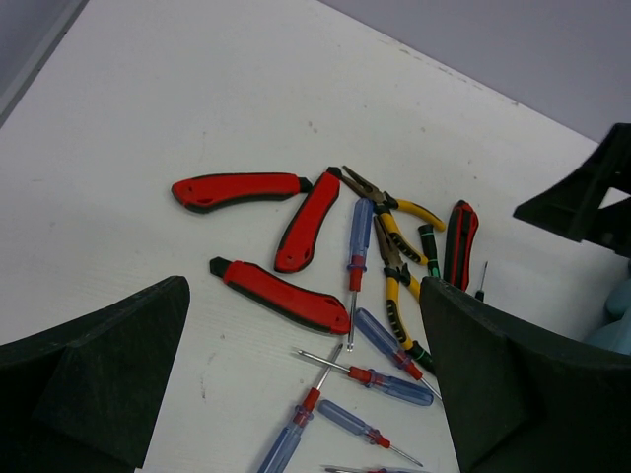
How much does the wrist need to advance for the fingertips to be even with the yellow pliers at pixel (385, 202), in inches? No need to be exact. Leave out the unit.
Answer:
11
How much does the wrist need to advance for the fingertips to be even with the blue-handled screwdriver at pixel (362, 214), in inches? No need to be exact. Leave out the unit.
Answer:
9
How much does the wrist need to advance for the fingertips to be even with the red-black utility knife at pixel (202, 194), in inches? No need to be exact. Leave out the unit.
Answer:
8
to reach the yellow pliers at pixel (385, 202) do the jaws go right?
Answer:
Yes.
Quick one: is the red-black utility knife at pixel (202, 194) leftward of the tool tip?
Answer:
Yes.
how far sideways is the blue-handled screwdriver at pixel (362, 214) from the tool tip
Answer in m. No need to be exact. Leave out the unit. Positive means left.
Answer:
-0.06
